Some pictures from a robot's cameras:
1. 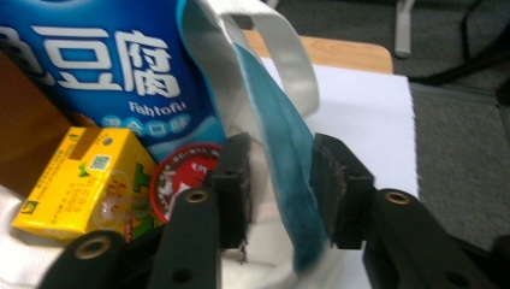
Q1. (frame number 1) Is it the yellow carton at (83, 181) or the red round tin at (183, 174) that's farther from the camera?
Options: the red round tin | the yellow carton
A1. the red round tin

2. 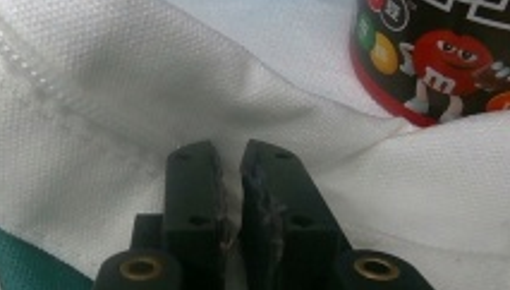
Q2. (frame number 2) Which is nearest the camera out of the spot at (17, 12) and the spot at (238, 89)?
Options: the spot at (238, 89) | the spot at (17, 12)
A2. the spot at (17, 12)

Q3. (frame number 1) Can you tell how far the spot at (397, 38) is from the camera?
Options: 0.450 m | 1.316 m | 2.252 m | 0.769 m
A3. 1.316 m

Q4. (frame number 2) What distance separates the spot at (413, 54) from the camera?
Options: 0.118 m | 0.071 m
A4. 0.118 m

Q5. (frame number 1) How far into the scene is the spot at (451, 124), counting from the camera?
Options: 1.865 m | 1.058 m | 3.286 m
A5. 1.058 m

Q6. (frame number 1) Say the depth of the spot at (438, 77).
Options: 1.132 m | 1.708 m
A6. 1.132 m

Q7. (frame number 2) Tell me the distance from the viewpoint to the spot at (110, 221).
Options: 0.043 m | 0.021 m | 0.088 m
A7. 0.088 m

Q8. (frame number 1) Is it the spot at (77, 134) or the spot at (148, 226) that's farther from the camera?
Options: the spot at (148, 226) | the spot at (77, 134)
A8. the spot at (148, 226)

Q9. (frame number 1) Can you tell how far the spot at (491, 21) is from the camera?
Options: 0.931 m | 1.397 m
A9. 1.397 m

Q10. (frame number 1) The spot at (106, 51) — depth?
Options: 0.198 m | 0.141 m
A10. 0.141 m

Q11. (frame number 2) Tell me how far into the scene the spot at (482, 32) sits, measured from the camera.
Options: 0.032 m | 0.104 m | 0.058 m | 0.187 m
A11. 0.104 m

